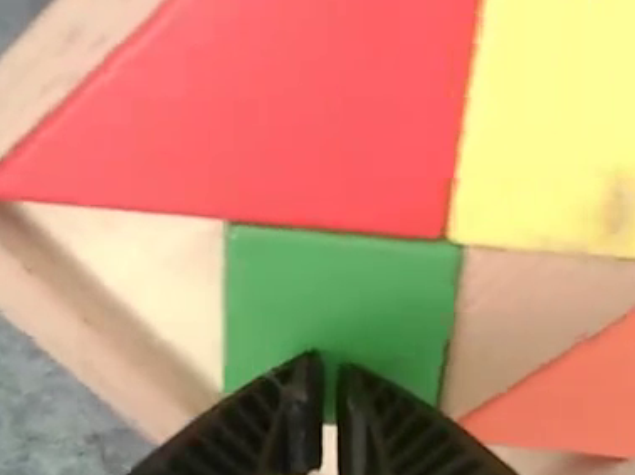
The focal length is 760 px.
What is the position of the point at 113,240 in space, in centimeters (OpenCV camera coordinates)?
(-3.2, 0.1, 12.1)

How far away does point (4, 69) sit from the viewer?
0.105 meters

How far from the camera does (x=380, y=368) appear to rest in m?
0.122

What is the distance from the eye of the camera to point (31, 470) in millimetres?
146

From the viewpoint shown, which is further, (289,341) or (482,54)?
(289,341)

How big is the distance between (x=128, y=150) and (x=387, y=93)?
0.121ft

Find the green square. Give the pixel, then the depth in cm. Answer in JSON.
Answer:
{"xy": [341, 296], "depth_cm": 11.6}

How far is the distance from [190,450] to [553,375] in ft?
0.192

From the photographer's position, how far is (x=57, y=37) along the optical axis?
10.2 cm

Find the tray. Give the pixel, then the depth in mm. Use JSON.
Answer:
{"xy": [73, 44], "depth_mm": 103}

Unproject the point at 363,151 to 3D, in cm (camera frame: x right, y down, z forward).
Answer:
(0.6, -1.2, 10.6)

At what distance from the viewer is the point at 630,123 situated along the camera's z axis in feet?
0.332

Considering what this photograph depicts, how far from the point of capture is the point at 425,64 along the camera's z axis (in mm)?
100

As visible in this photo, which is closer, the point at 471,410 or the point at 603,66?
the point at 603,66

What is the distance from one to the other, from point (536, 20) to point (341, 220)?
38mm

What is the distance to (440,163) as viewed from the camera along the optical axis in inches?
4.17

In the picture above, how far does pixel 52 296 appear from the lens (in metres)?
0.123
